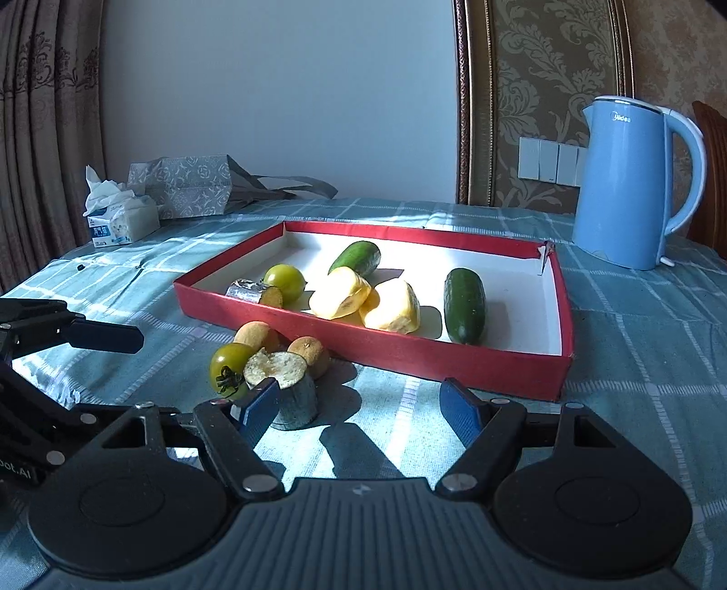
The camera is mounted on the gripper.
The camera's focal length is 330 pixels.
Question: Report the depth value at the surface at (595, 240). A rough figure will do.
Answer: 380 millimeters

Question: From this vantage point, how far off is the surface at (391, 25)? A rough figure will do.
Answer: 576 millimeters

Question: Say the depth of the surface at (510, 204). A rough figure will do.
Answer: 653 millimeters

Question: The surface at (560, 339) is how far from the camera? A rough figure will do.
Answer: 199 millimeters

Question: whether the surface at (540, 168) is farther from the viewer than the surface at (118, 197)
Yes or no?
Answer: Yes

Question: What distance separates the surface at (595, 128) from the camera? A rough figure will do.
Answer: 346 millimeters

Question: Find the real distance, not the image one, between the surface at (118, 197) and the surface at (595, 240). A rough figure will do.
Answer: 792 millimeters

